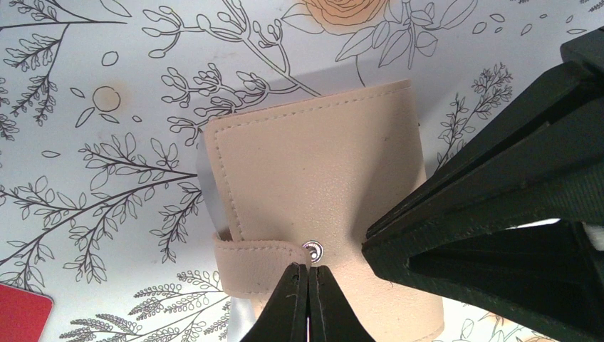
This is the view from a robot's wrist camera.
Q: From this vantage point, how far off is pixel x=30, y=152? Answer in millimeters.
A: It's 106 millimeters away.
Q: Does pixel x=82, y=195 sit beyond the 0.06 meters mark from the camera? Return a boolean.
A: true
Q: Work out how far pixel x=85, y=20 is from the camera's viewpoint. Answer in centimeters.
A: Roughly 10.3 centimeters.
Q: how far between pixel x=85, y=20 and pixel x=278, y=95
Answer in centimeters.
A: I'd say 6.9 centimeters.
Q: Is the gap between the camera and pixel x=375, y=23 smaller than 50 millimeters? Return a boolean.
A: false
